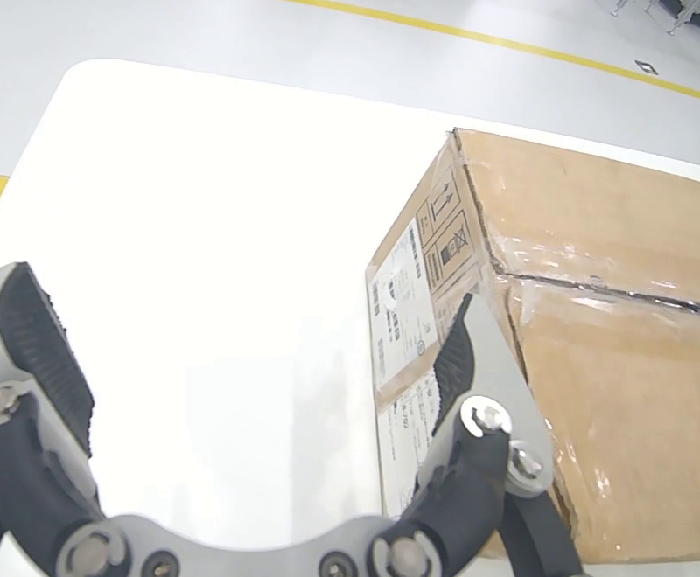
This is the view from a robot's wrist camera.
**Distance of the box at (654, 373) relative to the point at (595, 399)?
[A] 4.4 centimeters [B] 8.8 centimeters**
[A] 4.4 centimeters

**What's the z-distance of the point at (478, 243) from the camera?
[A] 12.0 centimeters [B] 24.6 centimeters [C] 17.2 centimeters**
[B] 24.6 centimeters

**How far into the scene is the point at (572, 174), counting from the camera?
[A] 30.5 centimeters [B] 12.9 centimeters [C] 8.4 centimeters [D] 19.8 centimeters**
[A] 30.5 centimeters

**From the camera, how far is the box at (654, 373)?
[A] 23.1 centimeters [B] 46.5 centimeters**
[A] 23.1 centimeters

**Given the point at (45, 523) and the point at (587, 350), return the one farther from the camera.
[A] the point at (587, 350) [B] the point at (45, 523)**
[A] the point at (587, 350)

**What's the distance to the point at (595, 399) from the camera position?
[A] 21.1 centimeters [B] 12.9 centimeters [C] 7.9 centimeters**
[A] 21.1 centimeters

**Is the distance from the camera to the point at (676, 492) greater than the distance to the point at (39, 200)?
[A] Yes [B] No**
[B] No

